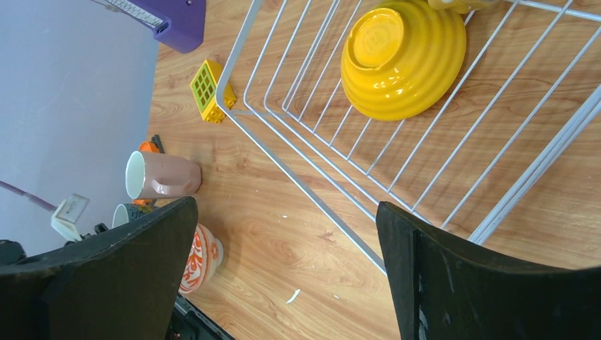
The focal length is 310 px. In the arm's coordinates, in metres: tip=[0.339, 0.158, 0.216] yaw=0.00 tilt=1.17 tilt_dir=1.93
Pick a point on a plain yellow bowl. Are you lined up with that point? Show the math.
Plain yellow bowl: pixel (400, 57)
Going straight down, the gripper lands at: (426, 210)
Gap right in the image: about 0.013 m, after correcting for the viewing angle (in raw pixels, the point is left of the landing spot)
Gap up in the image: about 0.127 m
Image right, in the arm's axes = (cos(yaw), sin(yaw)) = (cos(0.00), sin(0.00)) = (1.000, 0.000)
Image up, in the arm's axes = (-sin(yaw), cos(yaw)) = (0.000, 1.000)
Move = gap right * image right + gap up * image up = 0.013 * (1.000, 0.000) + 0.127 * (0.000, 1.000) = (0.013, 0.127) m
Goal = tip + move = (0.339, 0.158) + (0.013, 0.127) = (0.352, 0.285) m
Length of the move = sqrt(0.013^2 + 0.127^2) = 0.128 m
Lined up (within 0.02 m)? 0.128 >= 0.02, so no
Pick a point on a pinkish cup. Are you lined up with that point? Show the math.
Pinkish cup: pixel (159, 175)
Going straight down, the gripper lands at: (426, 210)
Gap right in the image: about -0.393 m
Gap up in the image: about 0.065 m
Image right, in the arm's axes = (cos(yaw), sin(yaw)) = (cos(0.00), sin(0.00)) = (1.000, 0.000)
Image up, in the arm's axes = (-sin(yaw), cos(yaw)) = (0.000, 1.000)
Move = gap right * image right + gap up * image up = -0.393 * (1.000, 0.000) + 0.065 * (0.000, 1.000) = (-0.393, 0.065) m
Goal = tip + move = (0.339, 0.158) + (-0.393, 0.065) = (-0.054, 0.223) m
Length of the move = sqrt((-0.393)^2 + 0.065^2) = 0.398 m
Lined up (within 0.02 m)? 0.398 >= 0.02, so no
